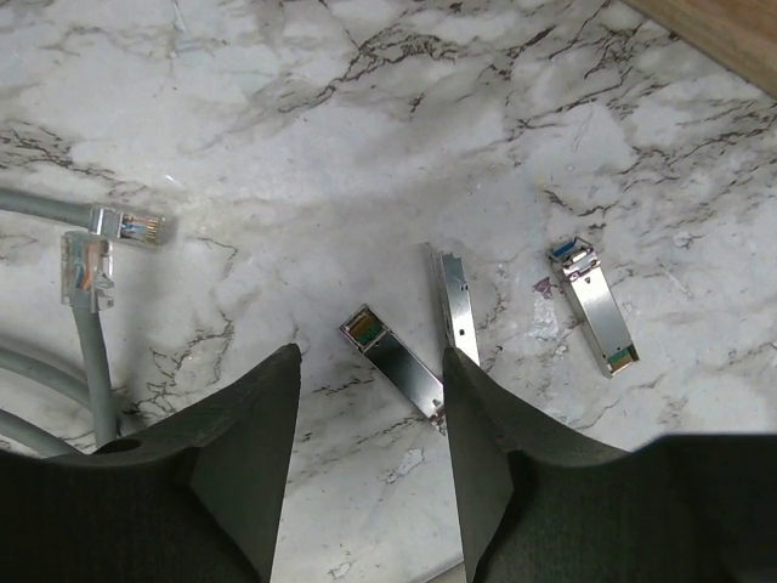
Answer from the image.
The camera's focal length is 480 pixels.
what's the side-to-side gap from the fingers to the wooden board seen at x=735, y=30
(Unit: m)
Right by 0.131 m.

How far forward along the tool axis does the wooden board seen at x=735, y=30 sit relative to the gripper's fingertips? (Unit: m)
0.102 m.

